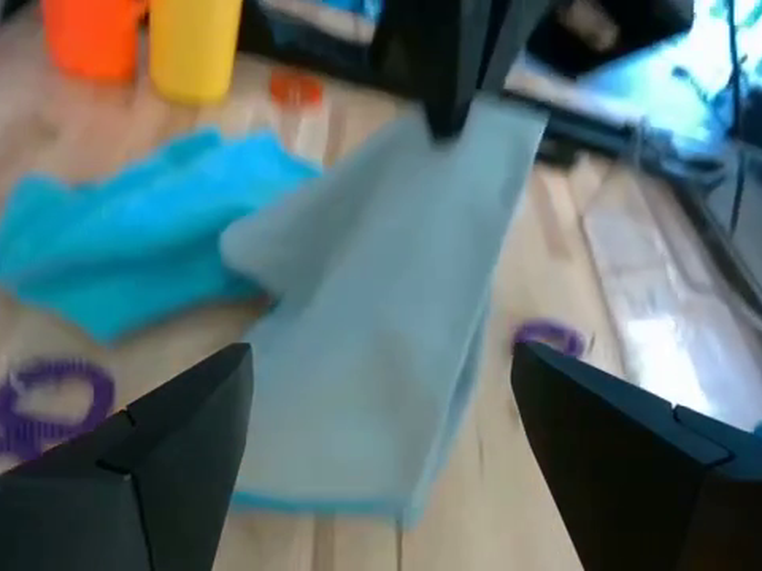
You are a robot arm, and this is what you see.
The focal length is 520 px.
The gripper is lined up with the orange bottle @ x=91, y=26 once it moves 212 mm to the left and 103 mm up.
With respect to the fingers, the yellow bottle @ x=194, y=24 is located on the left.
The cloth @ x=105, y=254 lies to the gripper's left.
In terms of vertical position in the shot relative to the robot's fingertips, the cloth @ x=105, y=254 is further up.
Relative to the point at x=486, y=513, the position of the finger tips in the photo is higher.
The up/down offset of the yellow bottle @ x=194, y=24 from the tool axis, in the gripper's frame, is 104 mm up.
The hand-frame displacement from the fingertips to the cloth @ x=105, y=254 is 139 mm to the left, 27 mm down and 167 mm forward.
